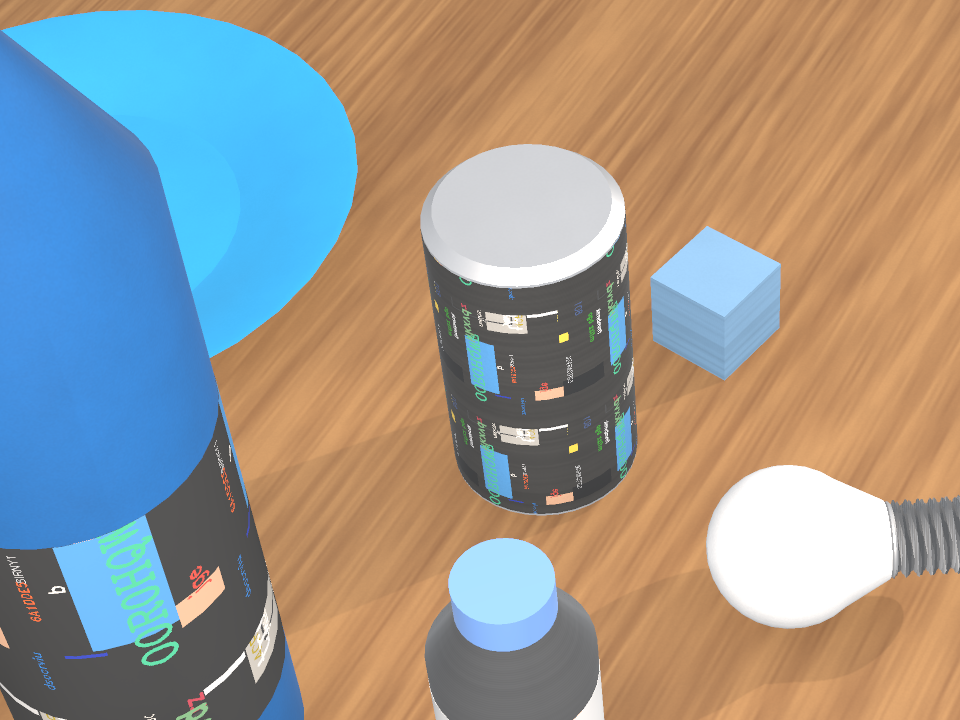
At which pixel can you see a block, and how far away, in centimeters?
(715,302), 74.4 centimeters

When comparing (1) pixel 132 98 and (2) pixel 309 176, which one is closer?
(2) pixel 309 176

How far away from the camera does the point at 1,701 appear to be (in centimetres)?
69.5

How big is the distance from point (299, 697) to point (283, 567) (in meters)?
0.06

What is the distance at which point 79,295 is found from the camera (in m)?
0.49

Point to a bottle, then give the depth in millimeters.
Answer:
(512, 641), 573 millimeters

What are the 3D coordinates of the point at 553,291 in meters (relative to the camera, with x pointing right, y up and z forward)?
(0.023, 0.021, 0.643)

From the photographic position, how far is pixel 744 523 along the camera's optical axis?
657 millimetres

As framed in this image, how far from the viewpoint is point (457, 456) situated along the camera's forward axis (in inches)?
28.88

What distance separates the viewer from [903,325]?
77.4 cm

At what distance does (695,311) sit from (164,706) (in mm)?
257

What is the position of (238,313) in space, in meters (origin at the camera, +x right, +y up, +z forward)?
(-0.092, 0.018, 0.787)

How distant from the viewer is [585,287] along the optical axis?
2.128 ft

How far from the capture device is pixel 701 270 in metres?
0.76

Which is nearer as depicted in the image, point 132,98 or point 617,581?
point 617,581

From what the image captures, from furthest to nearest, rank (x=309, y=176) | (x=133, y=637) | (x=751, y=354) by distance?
(x=309, y=176) > (x=751, y=354) > (x=133, y=637)

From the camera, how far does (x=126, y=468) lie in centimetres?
52.8

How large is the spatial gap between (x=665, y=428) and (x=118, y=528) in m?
0.27

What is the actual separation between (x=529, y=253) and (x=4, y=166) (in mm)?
212
